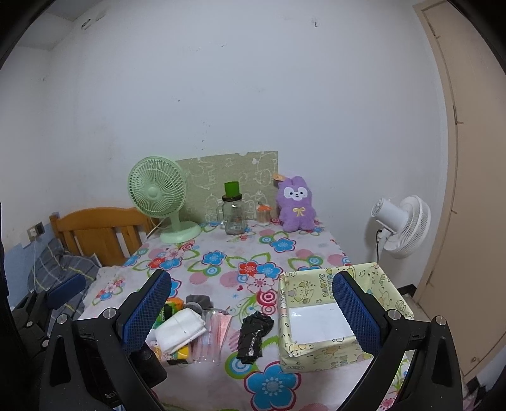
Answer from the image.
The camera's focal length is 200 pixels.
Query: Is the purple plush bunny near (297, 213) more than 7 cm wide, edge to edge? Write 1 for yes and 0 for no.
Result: 1
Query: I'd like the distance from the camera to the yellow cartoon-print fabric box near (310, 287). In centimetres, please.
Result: 33.4 cm
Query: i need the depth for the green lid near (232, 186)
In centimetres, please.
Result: 67.5 cm
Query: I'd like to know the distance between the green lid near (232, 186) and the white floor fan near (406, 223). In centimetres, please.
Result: 72.4 cm
